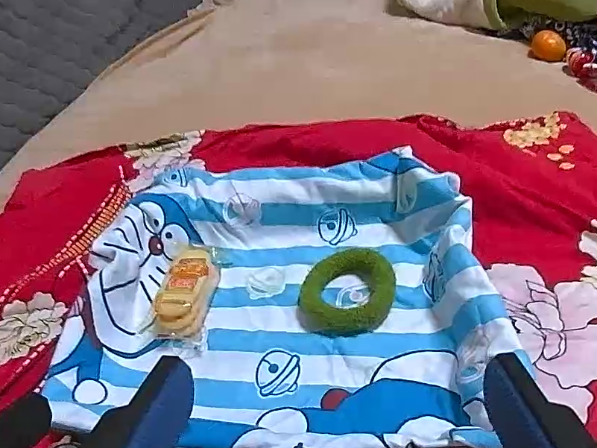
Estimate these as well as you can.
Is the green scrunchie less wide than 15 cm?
Yes

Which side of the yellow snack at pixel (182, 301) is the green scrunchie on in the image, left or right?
Right

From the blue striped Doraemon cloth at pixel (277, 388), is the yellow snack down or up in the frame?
Up

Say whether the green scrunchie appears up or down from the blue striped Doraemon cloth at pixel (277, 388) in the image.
Up

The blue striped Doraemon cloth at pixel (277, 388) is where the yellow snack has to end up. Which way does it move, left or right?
Right

